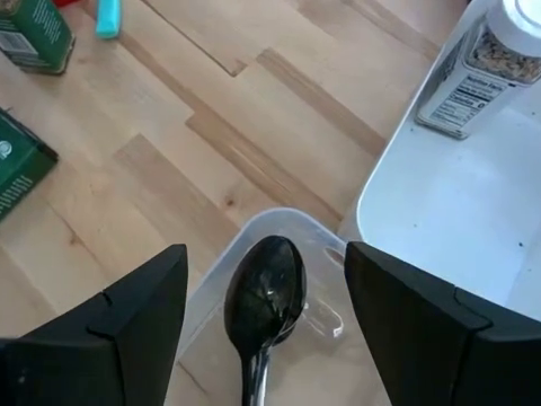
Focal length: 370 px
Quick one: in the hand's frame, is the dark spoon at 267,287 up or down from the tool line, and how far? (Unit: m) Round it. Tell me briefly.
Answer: Move 0.06 metres down.
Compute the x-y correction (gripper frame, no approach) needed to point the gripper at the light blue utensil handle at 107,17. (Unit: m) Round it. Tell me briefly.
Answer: Jog 0.12 metres left and 0.09 metres up.
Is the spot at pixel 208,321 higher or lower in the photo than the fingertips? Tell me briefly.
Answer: The spot at pixel 208,321 is lower in the photo.
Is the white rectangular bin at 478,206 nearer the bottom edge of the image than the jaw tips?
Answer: No.
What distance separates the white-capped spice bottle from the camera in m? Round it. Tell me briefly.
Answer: 0.20 metres or so.
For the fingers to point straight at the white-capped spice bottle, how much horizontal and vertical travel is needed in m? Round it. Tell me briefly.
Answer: 0.13 metres right and 0.06 metres up, roughly.
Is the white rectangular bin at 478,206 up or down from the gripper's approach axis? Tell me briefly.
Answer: Move the gripper down.
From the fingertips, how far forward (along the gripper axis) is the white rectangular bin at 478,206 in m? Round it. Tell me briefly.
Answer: I'd say 0.16 metres.
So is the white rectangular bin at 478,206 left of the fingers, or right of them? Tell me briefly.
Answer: Right!
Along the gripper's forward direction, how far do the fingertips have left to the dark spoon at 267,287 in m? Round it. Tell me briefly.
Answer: Roughly 0.08 metres.
